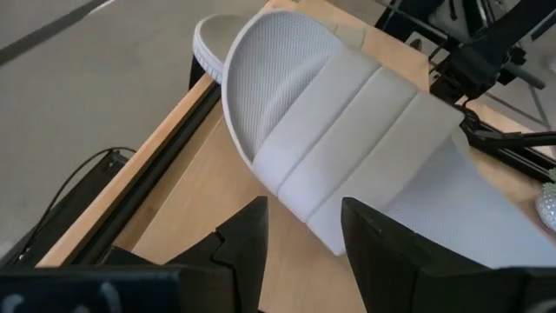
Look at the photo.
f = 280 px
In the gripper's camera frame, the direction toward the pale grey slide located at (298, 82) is up.
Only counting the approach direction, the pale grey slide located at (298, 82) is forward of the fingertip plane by 8.5 centimetres.
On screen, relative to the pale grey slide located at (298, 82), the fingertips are lower.
